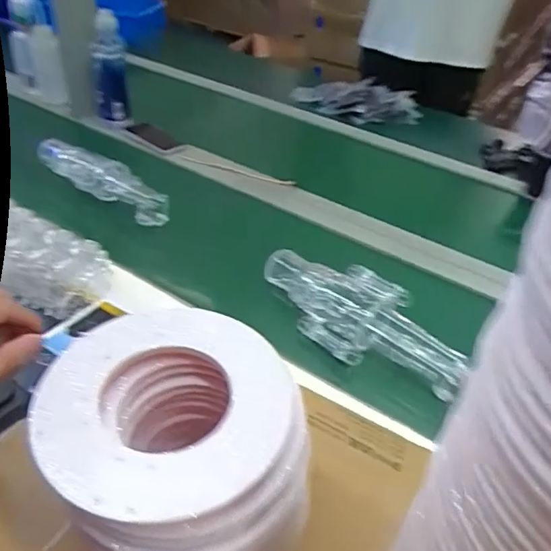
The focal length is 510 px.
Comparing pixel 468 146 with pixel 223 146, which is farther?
pixel 223 146

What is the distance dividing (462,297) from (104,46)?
0.831m

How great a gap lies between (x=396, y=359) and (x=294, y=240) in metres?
0.362

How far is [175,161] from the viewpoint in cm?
104.5

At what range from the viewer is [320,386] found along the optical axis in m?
0.620

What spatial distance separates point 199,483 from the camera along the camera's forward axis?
0.349 metres

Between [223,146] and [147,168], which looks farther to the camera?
[223,146]

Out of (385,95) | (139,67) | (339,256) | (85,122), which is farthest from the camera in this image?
(139,67)

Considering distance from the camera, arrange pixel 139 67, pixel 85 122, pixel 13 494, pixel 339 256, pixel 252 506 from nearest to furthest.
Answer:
pixel 252 506 < pixel 13 494 < pixel 339 256 < pixel 85 122 < pixel 139 67

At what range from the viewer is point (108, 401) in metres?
0.427

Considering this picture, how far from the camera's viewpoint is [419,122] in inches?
52.60

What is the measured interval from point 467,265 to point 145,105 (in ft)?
3.290

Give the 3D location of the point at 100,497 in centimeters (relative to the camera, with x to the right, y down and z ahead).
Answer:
(-11.5, 14.6, 33.9)

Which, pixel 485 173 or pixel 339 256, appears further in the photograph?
pixel 485 173

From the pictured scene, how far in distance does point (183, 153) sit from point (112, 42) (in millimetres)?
248

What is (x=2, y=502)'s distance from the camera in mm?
476

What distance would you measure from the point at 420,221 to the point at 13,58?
107.0 centimetres

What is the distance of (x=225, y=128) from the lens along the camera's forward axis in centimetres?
141.0

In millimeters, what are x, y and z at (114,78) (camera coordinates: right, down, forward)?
(-338, -415, 1081)

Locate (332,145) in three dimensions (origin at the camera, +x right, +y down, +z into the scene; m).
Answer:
(0.143, -0.325, 1.289)

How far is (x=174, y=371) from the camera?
45.5cm

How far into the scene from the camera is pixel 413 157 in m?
1.194

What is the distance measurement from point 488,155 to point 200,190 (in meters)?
0.659
